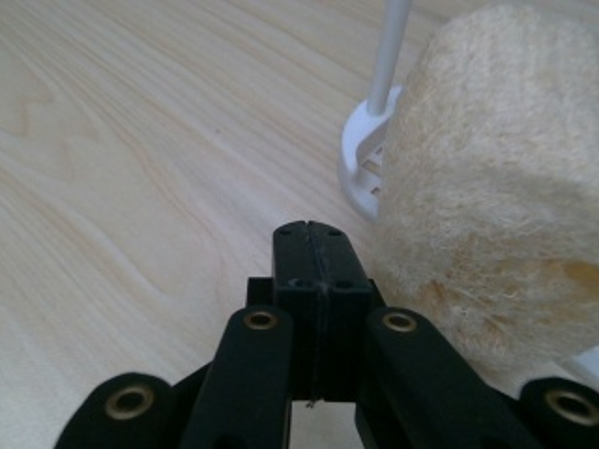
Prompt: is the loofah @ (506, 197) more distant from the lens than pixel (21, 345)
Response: Nope

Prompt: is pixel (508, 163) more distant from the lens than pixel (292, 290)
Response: Yep

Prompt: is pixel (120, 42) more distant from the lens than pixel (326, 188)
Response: Yep

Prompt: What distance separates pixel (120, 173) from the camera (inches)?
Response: 6.7 in

